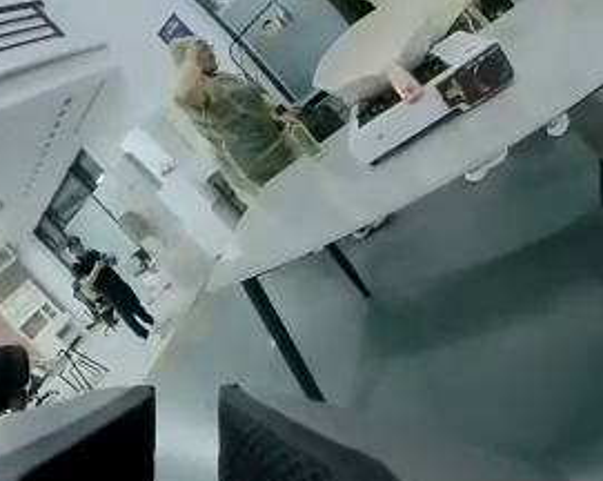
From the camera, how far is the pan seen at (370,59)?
76 centimetres.
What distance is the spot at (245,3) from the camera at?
270 centimetres.
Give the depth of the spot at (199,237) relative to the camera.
363 centimetres.
